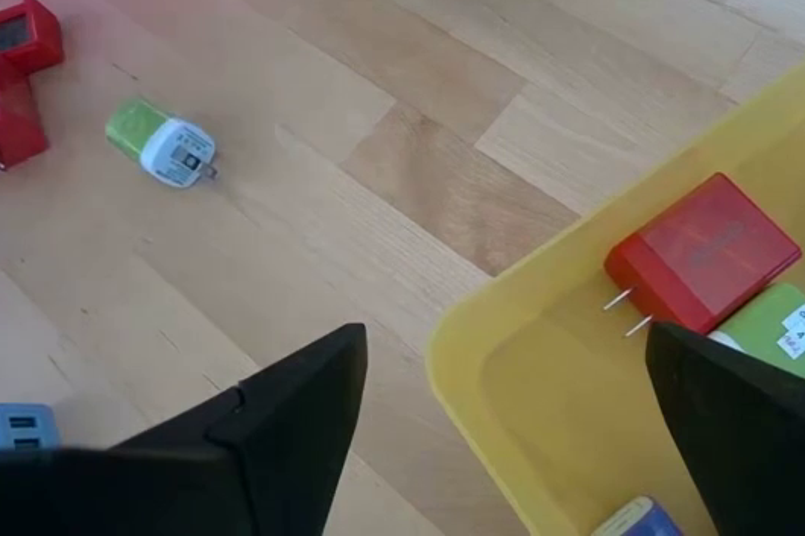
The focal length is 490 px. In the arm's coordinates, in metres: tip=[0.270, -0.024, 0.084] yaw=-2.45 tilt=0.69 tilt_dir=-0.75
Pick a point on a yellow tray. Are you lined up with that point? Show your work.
Yellow tray: at (538, 375)
Where the gripper would land if lowered straight down: (522, 384)
Offset right in the image ≈ 0.007 m
Offset up in the image ≈ 0.003 m
Image right, in the arm's axes = (cos(yaw), sin(yaw)) = (cos(-2.45), sin(-2.45)) = (-0.770, -0.638)
Image up, in the arm's axes = (-sin(yaw), cos(yaw)) = (0.638, -0.770)
Move = offset right × image right + offset up × image up = 0.007 × (-0.770, -0.638) + 0.003 × (0.638, -0.770) = (-0.003, -0.007) m
Target = tip + move = (0.270, -0.024) + (-0.003, -0.007) = (0.267, -0.031) m
Length of the move = √((-0.003)² + (-0.007)²) = 0.008 m
Lined up (within 0.02 m)? 0.008 < 0.02, so yes
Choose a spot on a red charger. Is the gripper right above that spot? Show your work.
Red charger: at (697, 261)
Where the gripper would land if lowered straight down: (522, 384)
Offset right in the image ≈ 0.067 m
Offset up in the image ≈ 0.042 m
Image right, in the arm's axes = (cos(yaw), sin(yaw)) = (cos(-2.45), sin(-2.45)) = (-0.770, -0.638)
Image up, in the arm's axes = (-sin(yaw), cos(yaw)) = (0.638, -0.770)
Move = offset right × image right + offset up × image up = 0.067 × (-0.770, -0.638) + 0.042 × (0.638, -0.770) = (-0.025, -0.075) m
Target = tip + move = (0.270, -0.024) + (-0.025, -0.075) = (0.245, -0.099) m
Length of the move = √((-0.025)² + (-0.075)²) = 0.079 m
Lined up (within 0.02 m)? 0.079 ≥ 0.02, so no
